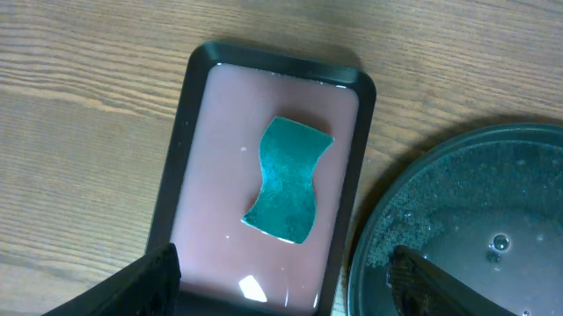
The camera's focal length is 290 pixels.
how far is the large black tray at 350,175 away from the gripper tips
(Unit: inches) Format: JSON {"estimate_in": 8.7}
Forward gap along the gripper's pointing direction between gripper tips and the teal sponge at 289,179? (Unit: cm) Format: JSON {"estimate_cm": 17.5}
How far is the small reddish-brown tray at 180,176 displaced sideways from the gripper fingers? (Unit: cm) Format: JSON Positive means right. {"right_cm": -11.0}
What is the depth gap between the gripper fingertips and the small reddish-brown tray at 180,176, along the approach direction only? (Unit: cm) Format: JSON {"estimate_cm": 19.5}
